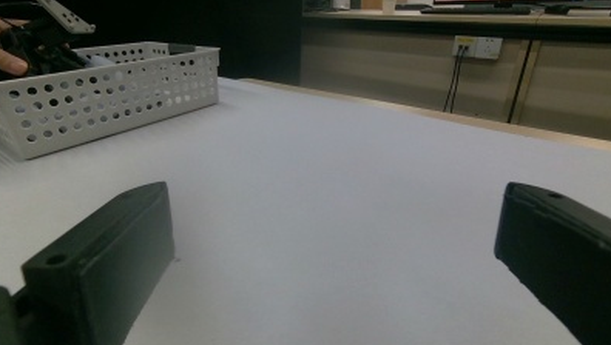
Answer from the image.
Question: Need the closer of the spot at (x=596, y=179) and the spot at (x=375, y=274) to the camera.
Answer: the spot at (x=375, y=274)

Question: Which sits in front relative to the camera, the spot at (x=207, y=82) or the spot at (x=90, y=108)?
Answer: the spot at (x=90, y=108)

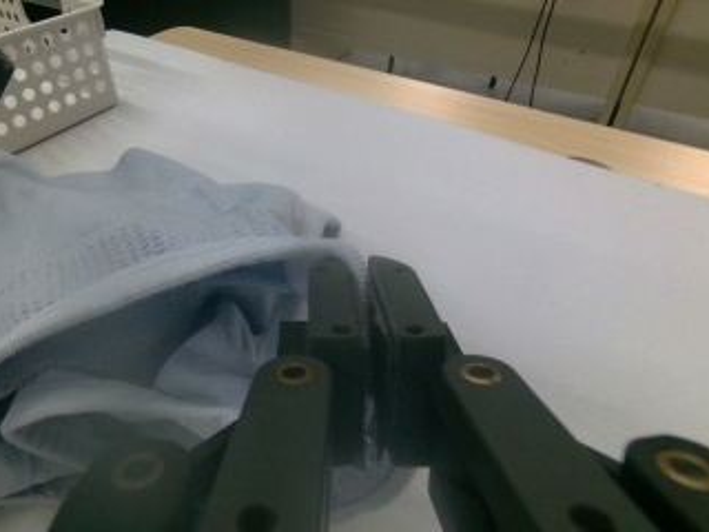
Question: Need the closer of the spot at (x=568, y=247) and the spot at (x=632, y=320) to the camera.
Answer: the spot at (x=632, y=320)

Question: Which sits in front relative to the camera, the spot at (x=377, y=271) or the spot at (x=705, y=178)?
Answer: the spot at (x=377, y=271)

